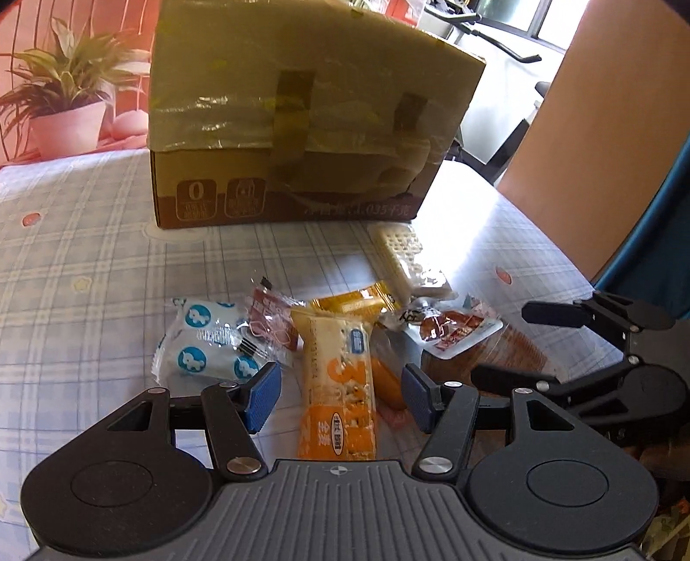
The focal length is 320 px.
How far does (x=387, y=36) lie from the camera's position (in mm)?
201

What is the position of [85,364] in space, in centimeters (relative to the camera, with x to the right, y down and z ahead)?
(-17.2, 5.5, 16.0)

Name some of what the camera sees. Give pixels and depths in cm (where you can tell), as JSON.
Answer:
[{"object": "plaid tablecloth", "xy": [85, 260], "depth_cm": 21.4}, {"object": "wooden panel", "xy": [606, 129]}, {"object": "orange-and-cream snack bar", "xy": [341, 381], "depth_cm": 18.1}, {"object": "blue-and-white packet", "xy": [202, 342], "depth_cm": 17.1}, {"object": "red-brown packet", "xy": [272, 320], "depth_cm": 21.0}, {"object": "potted plant", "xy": [72, 107]}]

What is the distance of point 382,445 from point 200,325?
0.134 metres

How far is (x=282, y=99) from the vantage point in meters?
0.216

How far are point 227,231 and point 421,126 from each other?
0.682ft

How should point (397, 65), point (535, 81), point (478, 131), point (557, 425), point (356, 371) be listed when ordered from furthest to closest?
1. point (478, 131)
2. point (535, 81)
3. point (397, 65)
4. point (356, 371)
5. point (557, 425)

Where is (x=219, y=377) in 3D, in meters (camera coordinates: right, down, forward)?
(-0.071, 0.055, 0.171)

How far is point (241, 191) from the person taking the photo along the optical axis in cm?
26.6

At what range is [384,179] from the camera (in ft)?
1.035

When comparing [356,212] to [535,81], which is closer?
[356,212]

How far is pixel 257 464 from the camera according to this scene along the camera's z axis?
0.059 meters

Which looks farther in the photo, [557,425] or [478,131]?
[478,131]

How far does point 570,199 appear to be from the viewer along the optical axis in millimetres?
492

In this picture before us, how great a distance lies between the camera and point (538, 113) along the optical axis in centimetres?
51.7

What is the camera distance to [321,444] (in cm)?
15.5

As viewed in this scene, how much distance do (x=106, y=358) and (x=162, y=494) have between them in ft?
0.581

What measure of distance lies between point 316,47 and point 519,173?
0.561 metres
